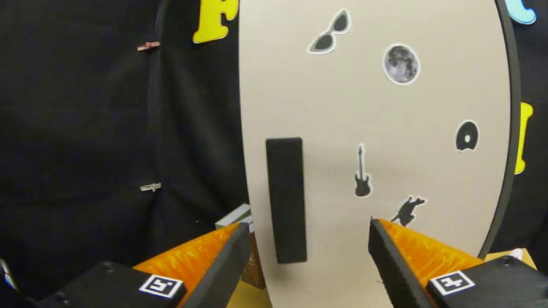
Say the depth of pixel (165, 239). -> The distance from the camera to pixel (165, 239) is 104.5 cm.
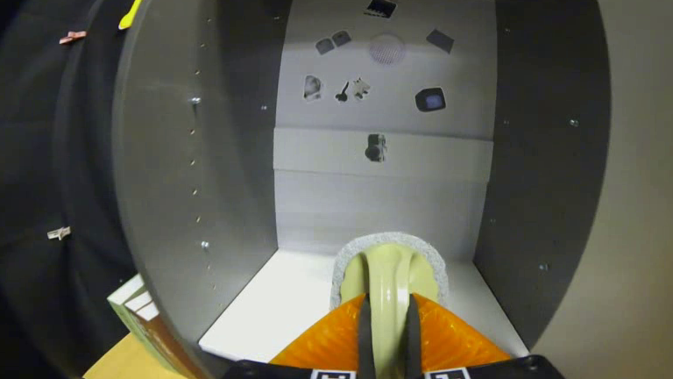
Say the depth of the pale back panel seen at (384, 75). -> The distance from the camera to the pale back panel seen at (384, 75) is 39.6 cm.
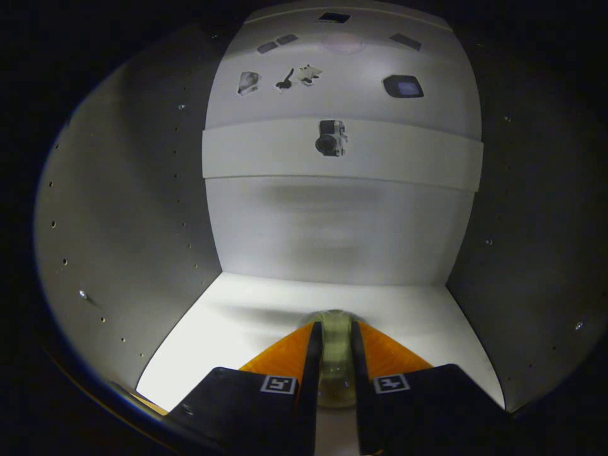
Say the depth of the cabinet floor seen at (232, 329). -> The distance from the camera to the cabinet floor seen at (232, 329) is 19.1 cm.
